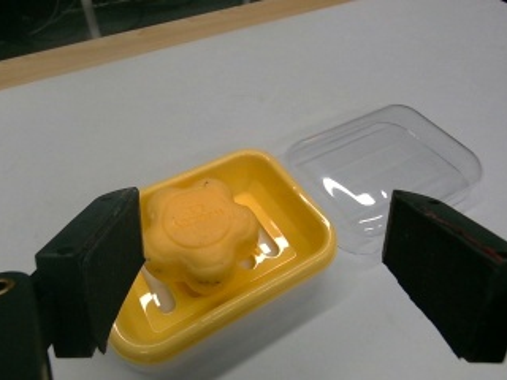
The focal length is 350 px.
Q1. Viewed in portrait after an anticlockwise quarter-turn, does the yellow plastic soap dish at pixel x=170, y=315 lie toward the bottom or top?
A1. bottom

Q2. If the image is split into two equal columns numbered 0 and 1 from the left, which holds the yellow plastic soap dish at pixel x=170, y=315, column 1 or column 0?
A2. column 0

